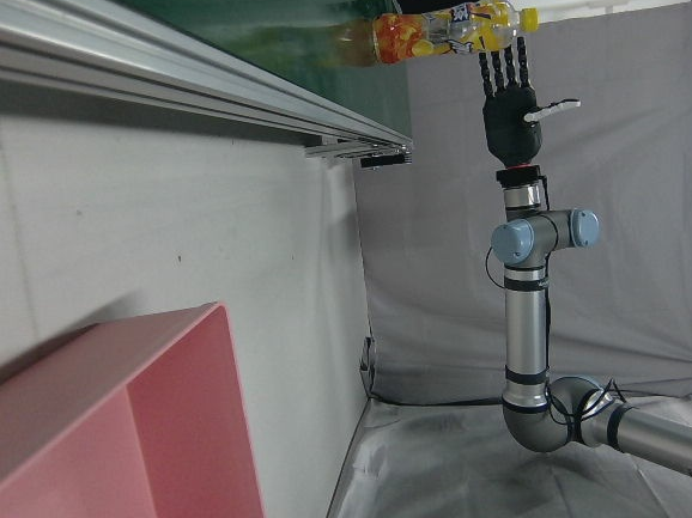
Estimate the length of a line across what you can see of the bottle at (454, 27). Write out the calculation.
Physical size: about 6.5 cm
Edge pixels: (452, 7), (458, 52)
Apparent size = sqrt((458 - 452)^2 + (52 - 7)^2) = 45 px
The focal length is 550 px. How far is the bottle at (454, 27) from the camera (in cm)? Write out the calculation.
Distance from the camera = focal length * physical size / apparent size = 550 * 6.5 / 45 = 79.4 cm
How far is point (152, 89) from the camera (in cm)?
22.5
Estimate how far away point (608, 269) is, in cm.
146.2
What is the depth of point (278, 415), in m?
0.82
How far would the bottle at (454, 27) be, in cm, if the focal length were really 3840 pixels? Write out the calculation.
Distance from the camera = focal length * physical size / apparent size = 3840 * 6.5 / 45 = 554.7 cm
